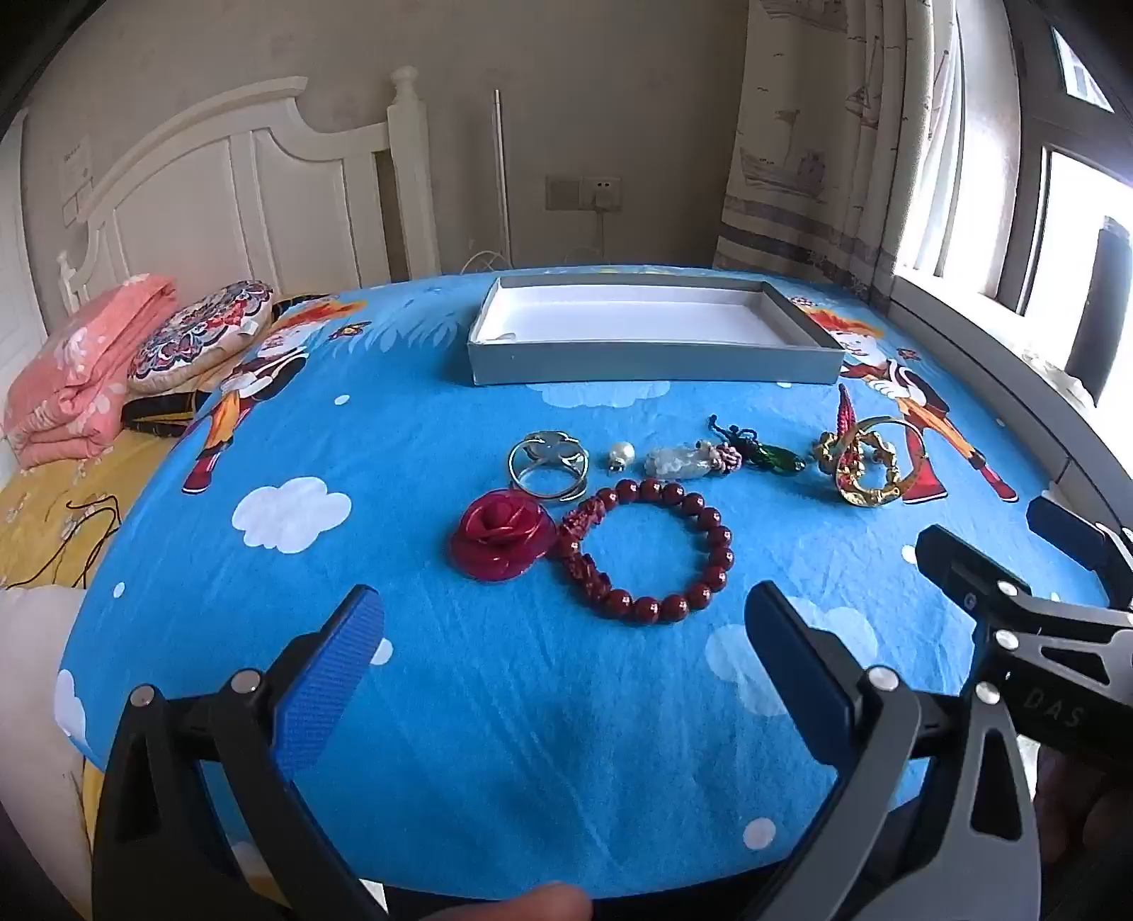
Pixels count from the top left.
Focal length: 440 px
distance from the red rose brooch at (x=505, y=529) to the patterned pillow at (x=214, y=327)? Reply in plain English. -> The direct distance between the red rose brooch at (x=505, y=529) and the patterned pillow at (x=214, y=327) works out to 77.1 cm.
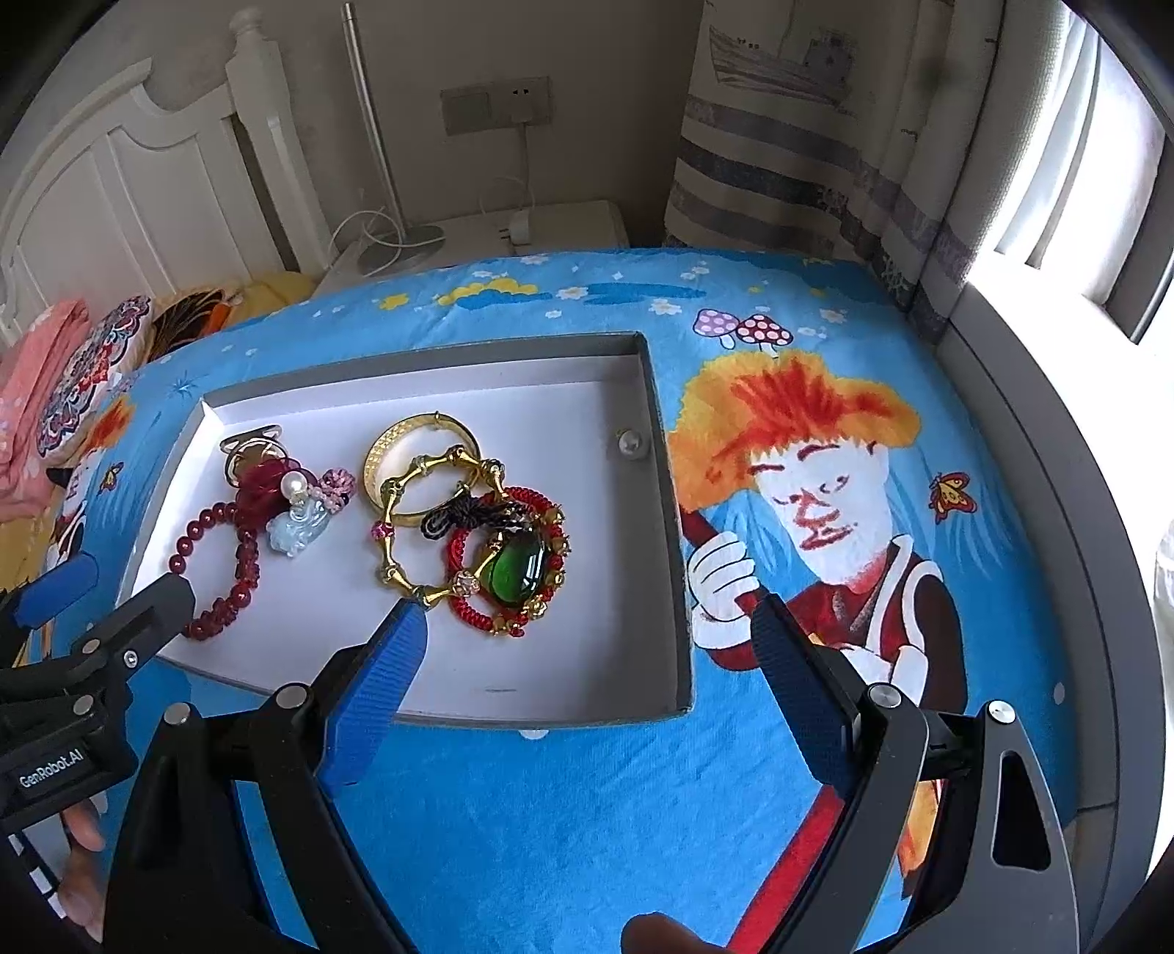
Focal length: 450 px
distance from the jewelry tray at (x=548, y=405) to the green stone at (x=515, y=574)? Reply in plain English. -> The direct distance between the jewelry tray at (x=548, y=405) and the green stone at (x=515, y=574) works out to 9.4 cm.
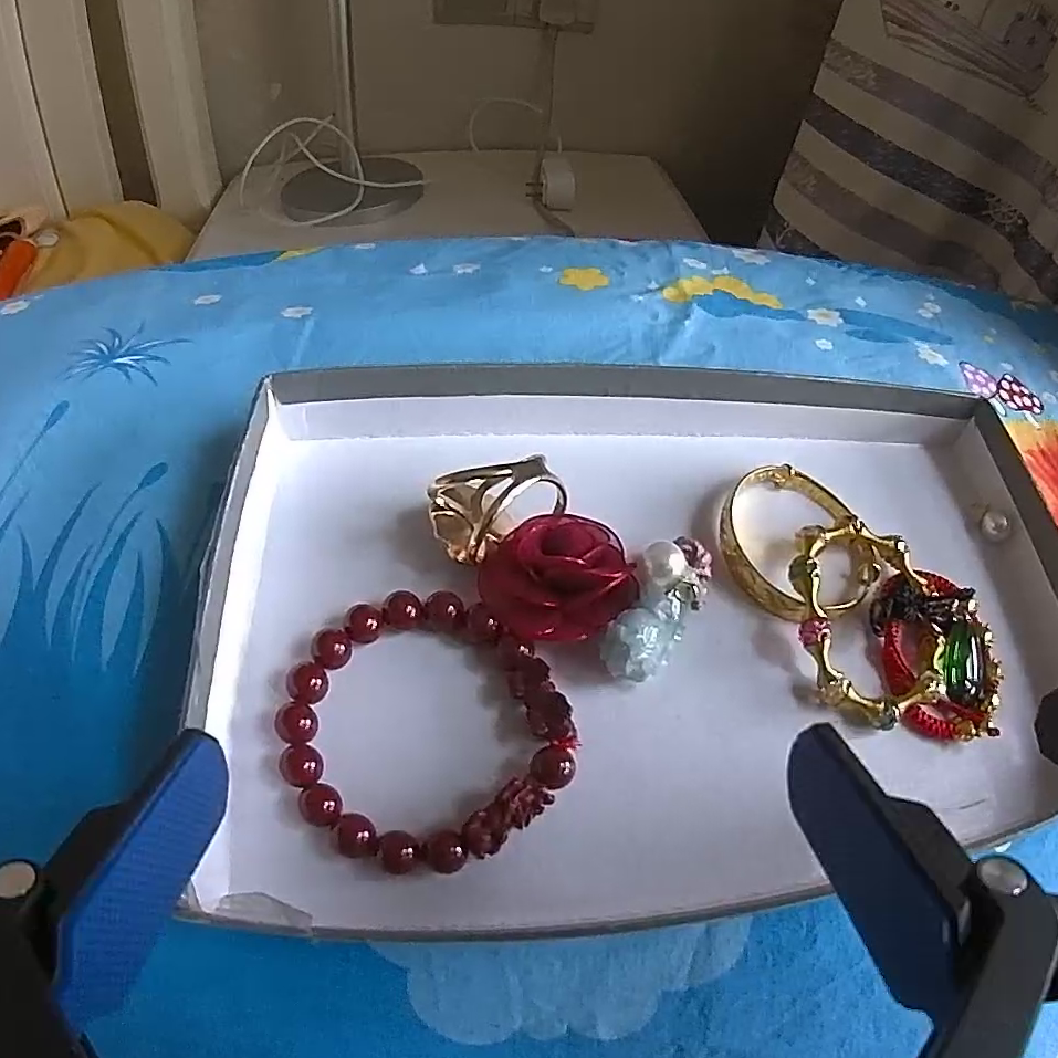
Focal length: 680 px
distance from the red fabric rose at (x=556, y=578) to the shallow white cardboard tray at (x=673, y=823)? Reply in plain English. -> The direct distance between the red fabric rose at (x=556, y=578) and the shallow white cardboard tray at (x=673, y=823) works out to 7.4 cm.
